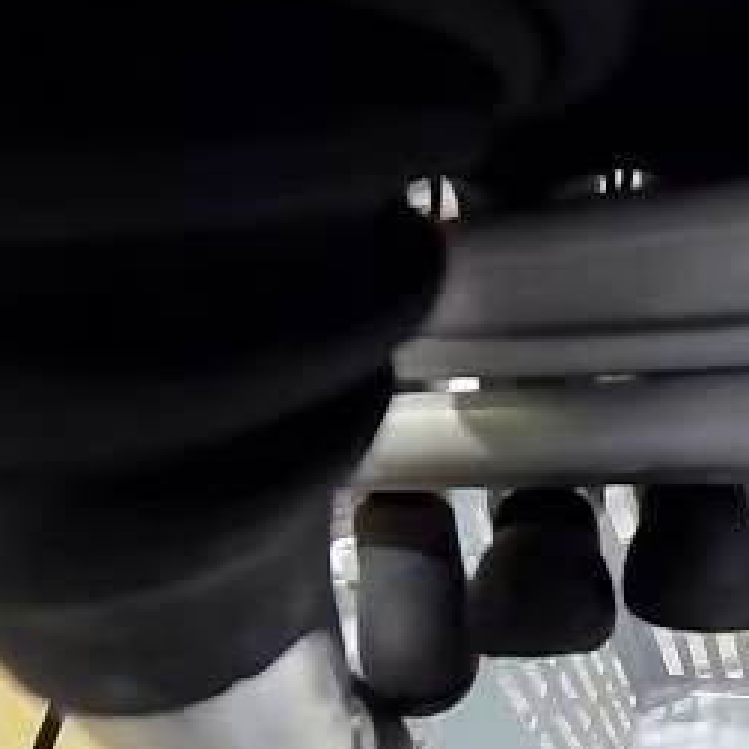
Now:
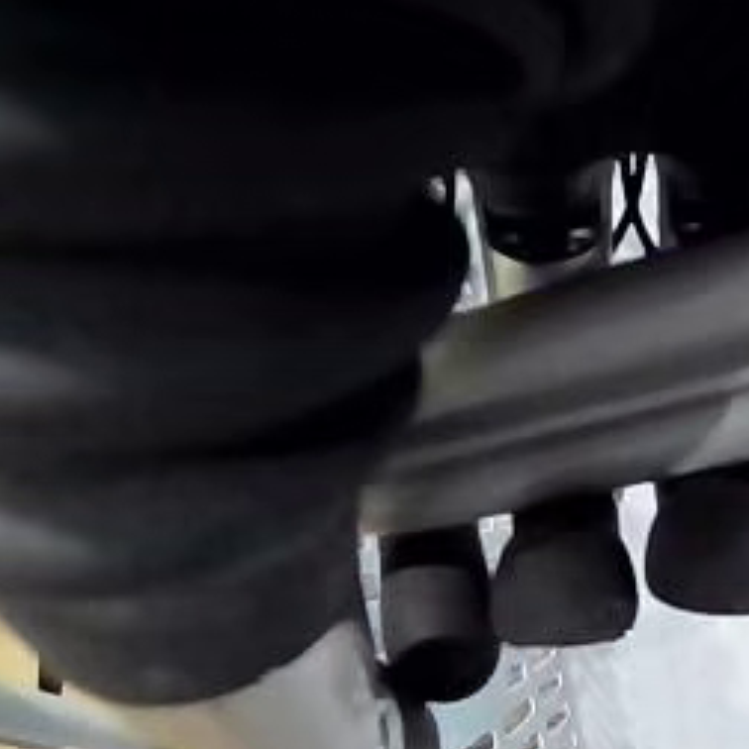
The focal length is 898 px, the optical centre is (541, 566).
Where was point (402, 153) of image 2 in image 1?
on the gripper
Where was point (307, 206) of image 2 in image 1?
on the gripper
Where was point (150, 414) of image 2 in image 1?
on the gripper
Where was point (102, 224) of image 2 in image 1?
on the gripper
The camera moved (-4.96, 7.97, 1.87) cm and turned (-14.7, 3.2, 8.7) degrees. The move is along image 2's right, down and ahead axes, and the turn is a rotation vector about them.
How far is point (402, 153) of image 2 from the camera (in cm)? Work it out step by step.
In image 1: it moves with the camera, so can't triangulate
Depth ≈ 5.0 cm
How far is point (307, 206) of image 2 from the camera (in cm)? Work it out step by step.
In image 1: it moves with the camera, so can't triangulate
Depth ≈ 4.9 cm
